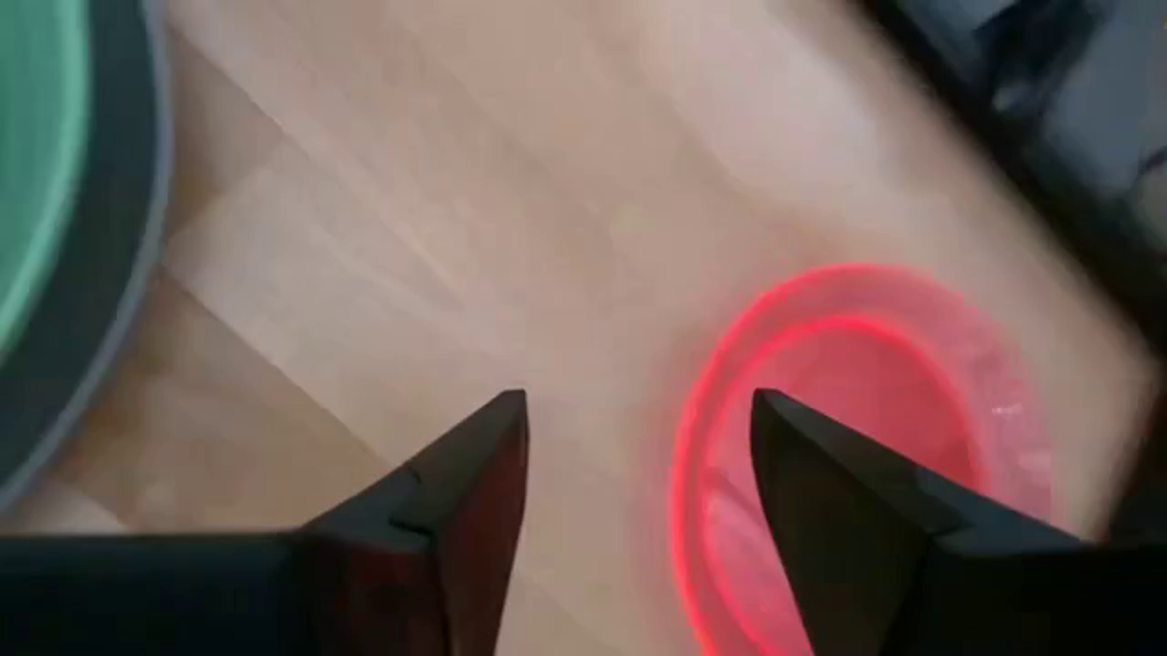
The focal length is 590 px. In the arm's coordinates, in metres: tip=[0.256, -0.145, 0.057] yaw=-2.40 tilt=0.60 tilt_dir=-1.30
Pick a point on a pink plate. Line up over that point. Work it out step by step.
Pink plate: pixel (894, 398)
Going straight down, the gripper lands at: (549, 432)
Gap right in the image ≈ 0.129 m
Gap up in the image ≈ 0.012 m
Image right, in the arm's axes = (cos(yaw), sin(yaw)) = (cos(-2.40), sin(-2.40)) = (-0.737, -0.675)
Image up, in the arm's axes = (-sin(yaw), cos(yaw)) = (0.675, -0.737)
Move = gap right · image right + gap up · image up = 0.129 · (-0.737, -0.675) + 0.012 · (0.675, -0.737) = (-0.087, -0.096) m
Target = tip + move = (0.256, -0.145) + (-0.087, -0.096) = (0.169, -0.241) m
Distance to move = √((-0.087)² + (-0.096)²) = 0.130 m
Lined up before the move (within 0.02 m)? 0.130 ≥ 0.02, so no
